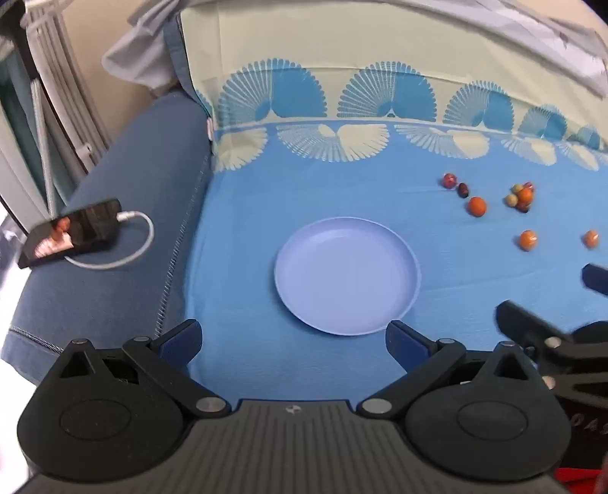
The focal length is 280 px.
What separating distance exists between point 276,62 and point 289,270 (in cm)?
49.5

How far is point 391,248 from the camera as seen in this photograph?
0.409 meters

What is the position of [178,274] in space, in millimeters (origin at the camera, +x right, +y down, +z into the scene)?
(-174, 31, 393)

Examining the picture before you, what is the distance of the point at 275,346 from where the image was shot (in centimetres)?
34.1

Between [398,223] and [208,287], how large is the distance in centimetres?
32.5

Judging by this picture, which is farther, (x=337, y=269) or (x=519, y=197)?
(x=519, y=197)

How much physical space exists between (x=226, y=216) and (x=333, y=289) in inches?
9.52

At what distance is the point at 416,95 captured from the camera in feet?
1.978

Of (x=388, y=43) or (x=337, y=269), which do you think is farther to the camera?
(x=388, y=43)

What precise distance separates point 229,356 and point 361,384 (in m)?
0.166

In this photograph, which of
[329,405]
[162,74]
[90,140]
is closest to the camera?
[329,405]

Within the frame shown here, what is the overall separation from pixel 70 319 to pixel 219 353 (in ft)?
0.621

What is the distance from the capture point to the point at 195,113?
56.7 centimetres

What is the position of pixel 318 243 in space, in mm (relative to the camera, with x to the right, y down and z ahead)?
(34, -15, 432)

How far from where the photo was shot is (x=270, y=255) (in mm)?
437

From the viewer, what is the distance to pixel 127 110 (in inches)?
30.30

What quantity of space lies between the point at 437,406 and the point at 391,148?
0.645 metres

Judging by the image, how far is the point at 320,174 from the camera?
1.845ft

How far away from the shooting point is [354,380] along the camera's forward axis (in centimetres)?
30.5

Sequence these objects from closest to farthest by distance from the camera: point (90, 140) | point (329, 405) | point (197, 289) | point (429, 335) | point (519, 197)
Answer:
point (329, 405)
point (429, 335)
point (197, 289)
point (519, 197)
point (90, 140)

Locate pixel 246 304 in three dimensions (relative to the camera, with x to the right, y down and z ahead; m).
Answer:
(-0.069, 0.070, 0.383)

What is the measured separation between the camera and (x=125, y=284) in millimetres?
277
